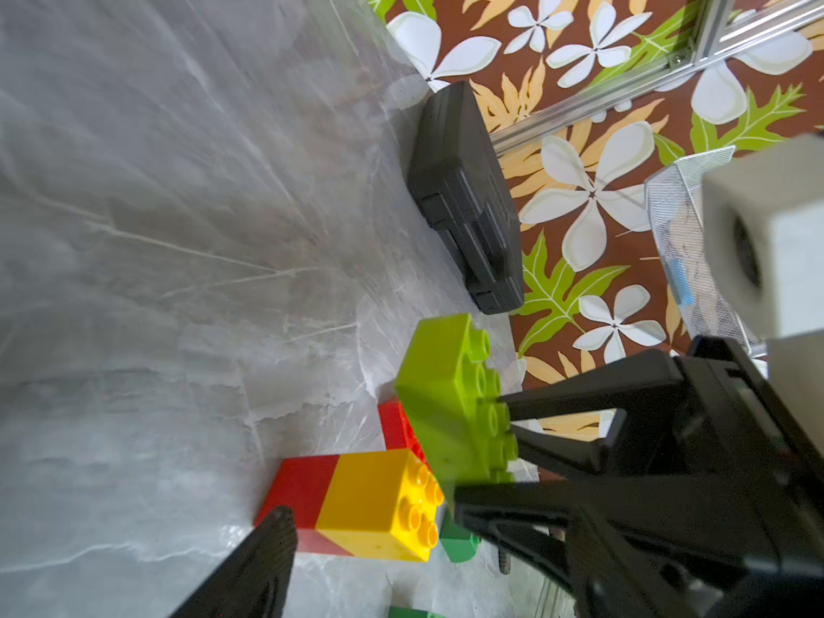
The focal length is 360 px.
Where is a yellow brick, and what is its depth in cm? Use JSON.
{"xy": [384, 495], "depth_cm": 14.4}
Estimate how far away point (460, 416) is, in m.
0.10
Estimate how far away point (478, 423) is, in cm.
11.0
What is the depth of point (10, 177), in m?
0.12
